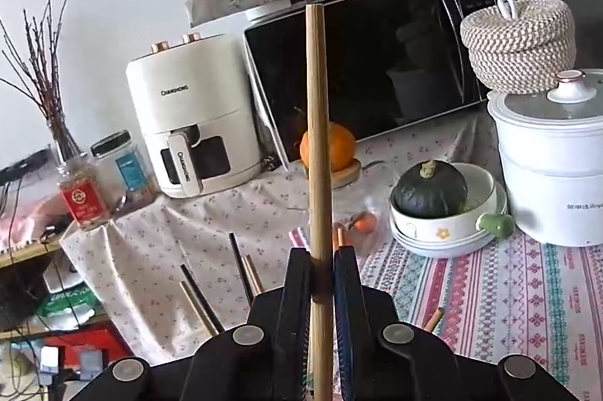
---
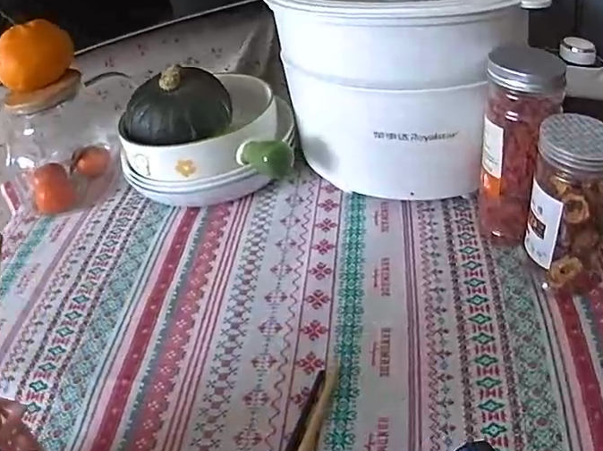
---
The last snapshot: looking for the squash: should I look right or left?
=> left
